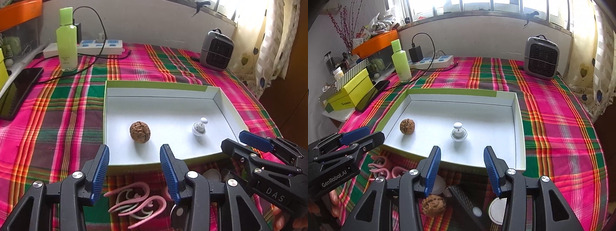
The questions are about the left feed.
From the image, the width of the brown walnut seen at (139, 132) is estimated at 2.7 centimetres.
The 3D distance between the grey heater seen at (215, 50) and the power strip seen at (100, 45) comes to 36.6 centimetres.
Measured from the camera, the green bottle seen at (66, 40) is 24.9 centimetres away.
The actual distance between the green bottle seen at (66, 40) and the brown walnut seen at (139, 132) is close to 25.0 centimetres.
